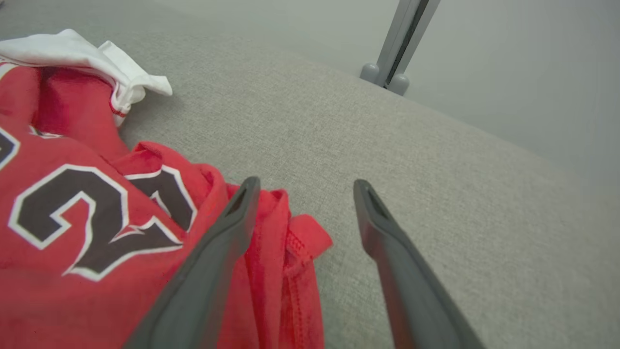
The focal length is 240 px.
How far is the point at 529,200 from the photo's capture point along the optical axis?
202 millimetres

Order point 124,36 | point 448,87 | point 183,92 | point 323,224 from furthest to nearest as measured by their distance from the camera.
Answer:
point 448,87, point 124,36, point 183,92, point 323,224

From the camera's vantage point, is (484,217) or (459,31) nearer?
(484,217)

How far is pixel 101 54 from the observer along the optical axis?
171 millimetres

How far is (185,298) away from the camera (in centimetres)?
5.7

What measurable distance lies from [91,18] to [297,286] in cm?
40.3

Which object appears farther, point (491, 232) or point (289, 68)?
point (289, 68)

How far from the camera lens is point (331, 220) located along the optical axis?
0.518ft

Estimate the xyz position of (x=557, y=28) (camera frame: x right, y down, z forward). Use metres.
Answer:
(0.384, -0.226, 0.344)

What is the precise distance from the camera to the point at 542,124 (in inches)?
17.59

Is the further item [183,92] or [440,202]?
[183,92]

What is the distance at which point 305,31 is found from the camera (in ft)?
1.77

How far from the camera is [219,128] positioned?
191 millimetres

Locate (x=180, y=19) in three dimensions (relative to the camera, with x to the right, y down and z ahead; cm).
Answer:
(-17.7, -21.3, 31.6)

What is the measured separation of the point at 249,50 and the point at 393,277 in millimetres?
296

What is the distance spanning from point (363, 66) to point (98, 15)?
0.47 meters

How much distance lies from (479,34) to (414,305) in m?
0.51

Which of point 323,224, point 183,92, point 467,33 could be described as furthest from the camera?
point 467,33

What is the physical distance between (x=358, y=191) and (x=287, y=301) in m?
0.06

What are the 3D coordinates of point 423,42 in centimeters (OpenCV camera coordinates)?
(21.9, -25.5, 45.2)

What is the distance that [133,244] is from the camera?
100 mm

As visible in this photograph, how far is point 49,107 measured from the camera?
0.469 ft

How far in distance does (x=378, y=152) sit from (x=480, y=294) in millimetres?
120
